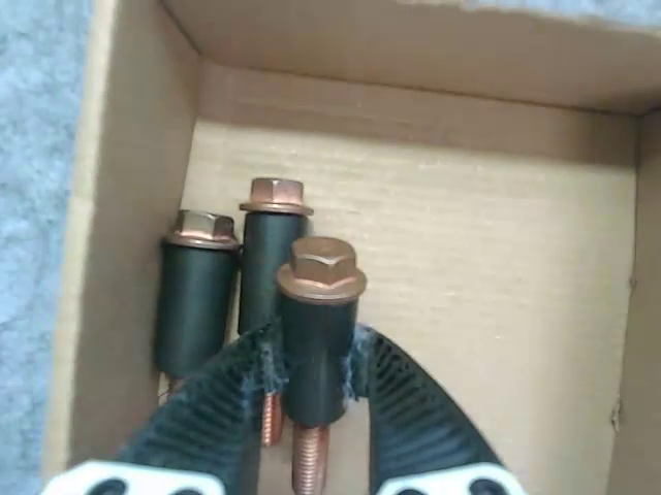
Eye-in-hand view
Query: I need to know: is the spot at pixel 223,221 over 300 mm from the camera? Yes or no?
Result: no
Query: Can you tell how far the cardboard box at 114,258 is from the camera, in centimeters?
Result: approx. 10.1 cm
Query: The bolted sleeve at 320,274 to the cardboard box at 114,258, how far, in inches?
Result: approx. 1.8 in
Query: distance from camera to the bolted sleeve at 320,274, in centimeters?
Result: approx. 10.2 cm
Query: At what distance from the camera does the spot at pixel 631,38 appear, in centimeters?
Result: approx. 10.4 cm
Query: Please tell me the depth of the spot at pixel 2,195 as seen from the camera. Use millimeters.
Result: approx. 141 mm
